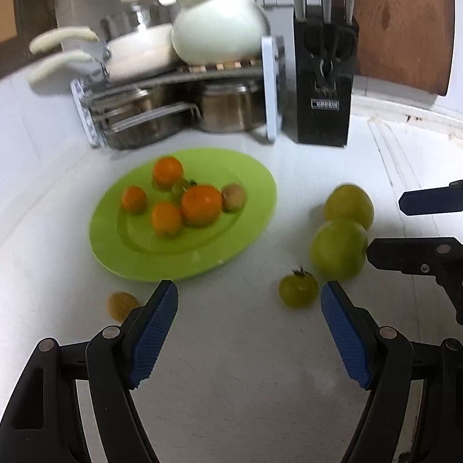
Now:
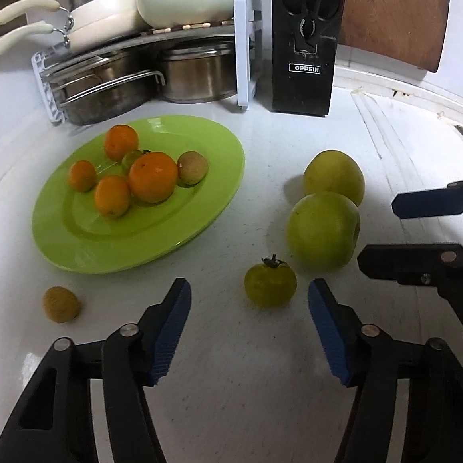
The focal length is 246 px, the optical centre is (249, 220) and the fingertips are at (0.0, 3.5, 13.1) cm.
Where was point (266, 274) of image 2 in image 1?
[295, 282]
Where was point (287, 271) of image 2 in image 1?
[312, 280]
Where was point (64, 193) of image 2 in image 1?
[117, 213]
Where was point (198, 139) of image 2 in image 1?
[235, 171]
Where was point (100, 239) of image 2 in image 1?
[155, 254]
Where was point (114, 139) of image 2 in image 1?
[162, 170]
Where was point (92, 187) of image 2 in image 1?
[144, 209]
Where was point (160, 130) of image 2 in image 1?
[200, 161]
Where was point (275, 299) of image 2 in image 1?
[302, 305]
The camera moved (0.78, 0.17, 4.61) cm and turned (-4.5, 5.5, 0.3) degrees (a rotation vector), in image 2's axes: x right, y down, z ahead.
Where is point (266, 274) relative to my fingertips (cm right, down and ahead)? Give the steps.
Match in image 1: (295, 282)
Lens distortion: too large to triangulate
Depth ≈ 13.2 cm
Right of the camera = (x - centre x) · depth / focal length = (266 - 249) · 13.2 / 246 = 0.9 cm
Down from the camera = (y - centre y) · depth / focal length = (274 - 220) · 13.2 / 246 = 2.9 cm
Offset = (right, down, depth) - fingertips = (0.9, 2.9, 13.2) - (0.0, 3.5, 13.1) = (0.9, -0.6, 0.1) cm
Between the fingers? yes
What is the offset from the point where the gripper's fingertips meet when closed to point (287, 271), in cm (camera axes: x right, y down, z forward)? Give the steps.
Match in image 1: (312, 280)
Lens distortion: too large to triangulate
Depth ≈ 13.6 cm
Right of the camera = (x - centre x) · depth / focal length = (287 - 249) · 13.6 / 246 = 2.1 cm
Down from the camera = (y - centre y) · depth / focal length = (271 - 220) · 13.6 / 246 = 2.8 cm
Offset = (right, down, depth) - fingertips = (2.1, 2.8, 13.6) - (0.0, 3.5, 13.1) = (2.1, -0.7, 0.5) cm
Between the fingers? maybe
